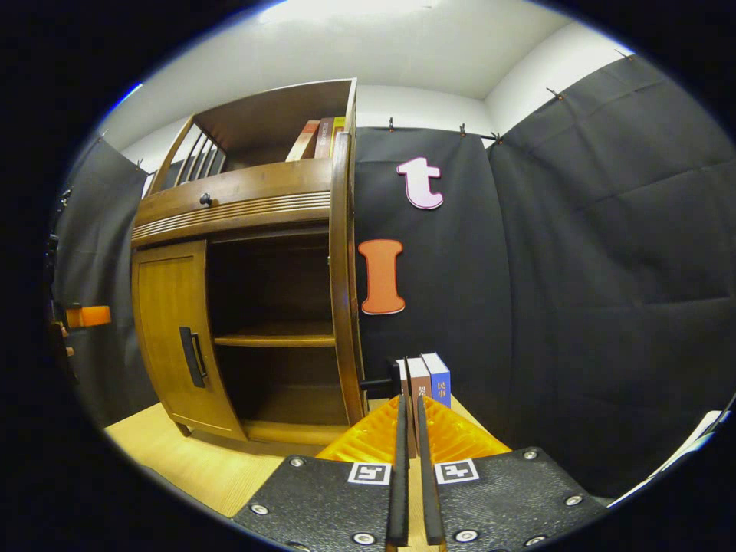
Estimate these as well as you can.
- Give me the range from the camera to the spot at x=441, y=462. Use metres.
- Roughly 0.065 metres
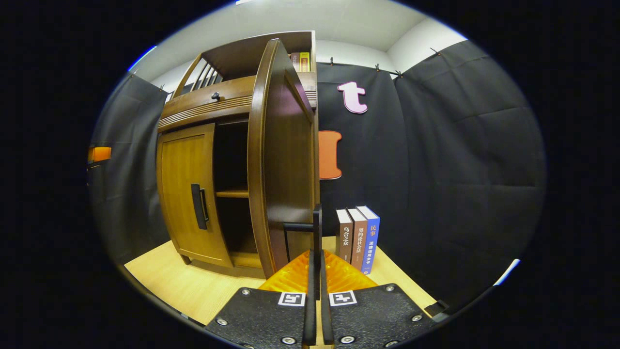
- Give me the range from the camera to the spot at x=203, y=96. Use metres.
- Roughly 0.333 metres
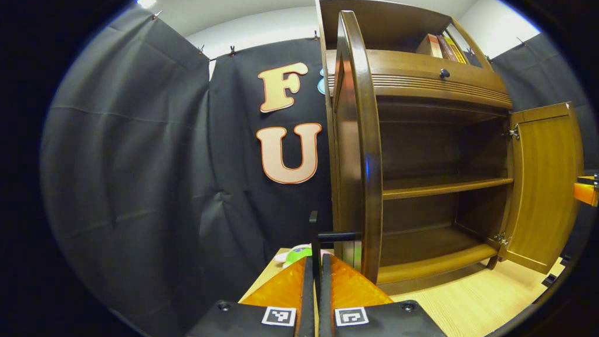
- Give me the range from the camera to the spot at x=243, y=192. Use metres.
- Roughly 0.962 metres
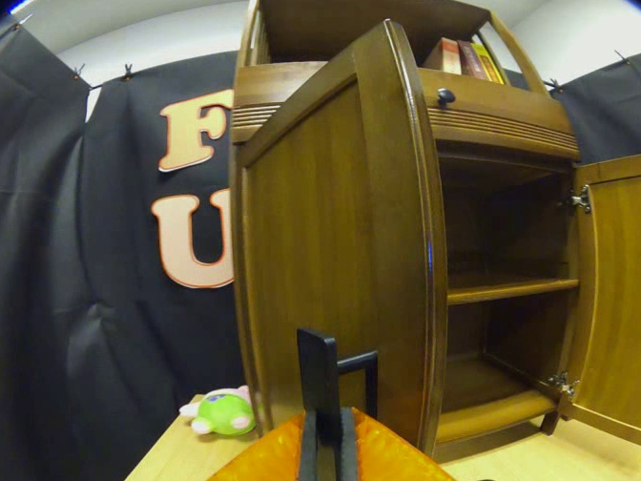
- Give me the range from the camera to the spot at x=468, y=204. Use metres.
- Roughly 0.700 metres
